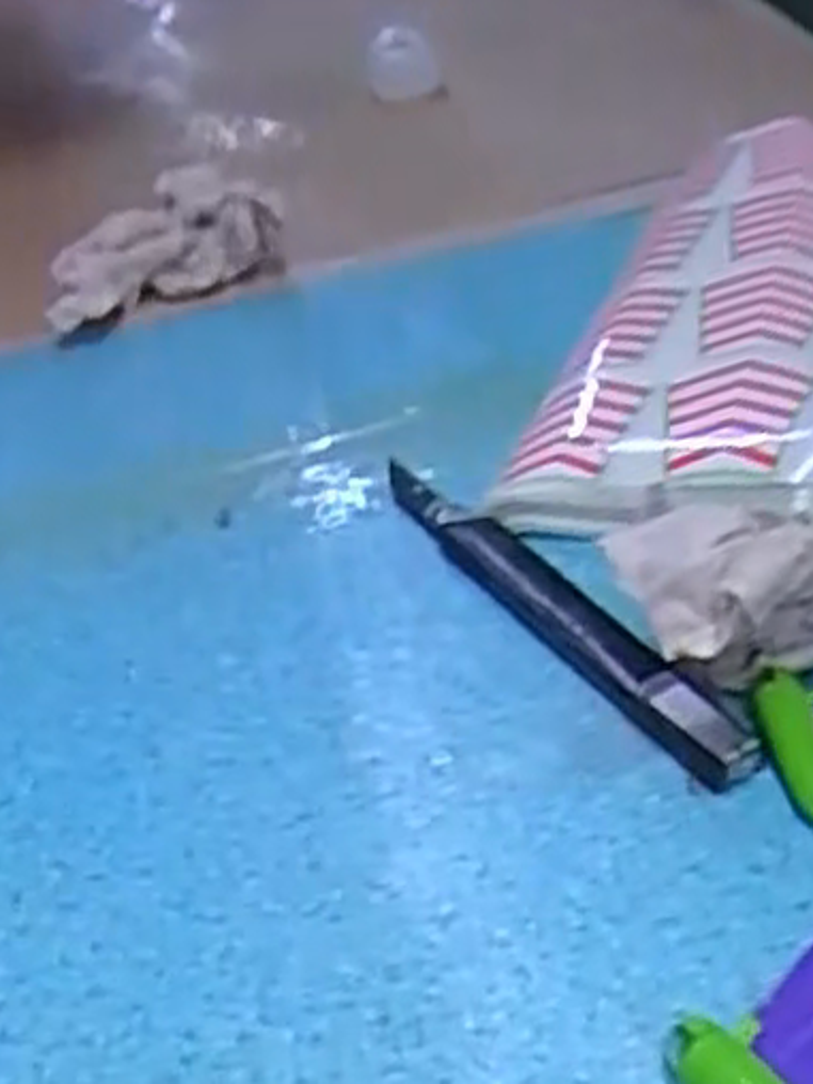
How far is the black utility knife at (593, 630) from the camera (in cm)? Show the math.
Edges: (390, 460), (752, 773)
Actual span parallel to the image plane ≈ 12.2 cm
Apparent span = √((752 - 390)² + (773 - 460)²) = 479 px
Focal length ≈ 1540 px
Distance = focal length × actual span / apparent span = 1540 × 12.2 / 479 = 39.2 cm
